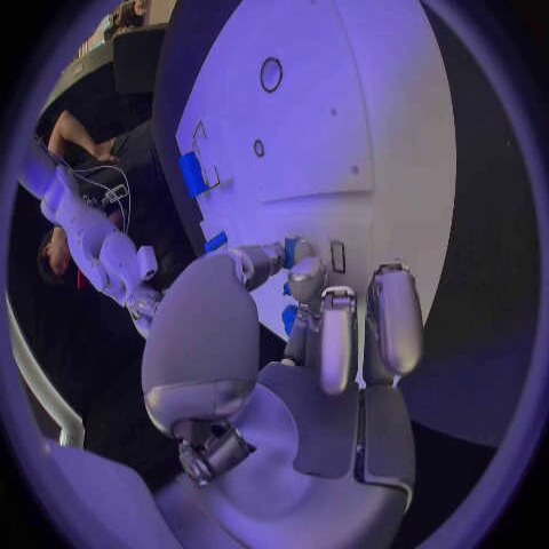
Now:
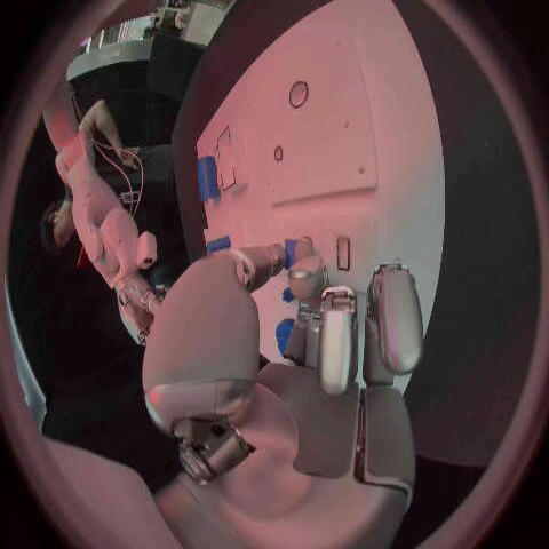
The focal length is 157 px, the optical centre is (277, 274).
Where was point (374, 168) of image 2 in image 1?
[372, 166]
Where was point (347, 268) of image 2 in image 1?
[343, 270]
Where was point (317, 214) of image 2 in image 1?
[310, 213]
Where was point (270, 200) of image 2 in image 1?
[259, 199]
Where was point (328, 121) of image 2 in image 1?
[312, 108]
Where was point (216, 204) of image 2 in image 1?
[207, 200]
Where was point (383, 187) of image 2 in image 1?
[381, 189]
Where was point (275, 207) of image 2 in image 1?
[265, 205]
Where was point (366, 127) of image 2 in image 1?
[360, 114]
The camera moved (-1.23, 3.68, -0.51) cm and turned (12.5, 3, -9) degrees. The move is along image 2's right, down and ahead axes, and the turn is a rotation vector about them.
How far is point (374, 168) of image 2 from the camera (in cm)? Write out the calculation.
Same point in image 1: (372, 166)
Lens distortion: too large to triangulate
Depth ≈ 9.1 cm
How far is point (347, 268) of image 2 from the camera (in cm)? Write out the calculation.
Same point in image 1: (343, 270)
Lens distortion: small
Without the rotation = (343, 270) rotated by (-12.5, -3, 9) degrees = (332, 314)
Parallax in y = 314 − 268 = 46 px
Pixels from centre = 314 − 274 = 40 px
Depth = (focal length × move down − pixels from centre × move ahead) / parallax = (157 × 3.68 − 40 × (-0.51)) / 46 = (577.76 − (-20.4)) / 46 = 598.16 / 46 = 13.0 cm
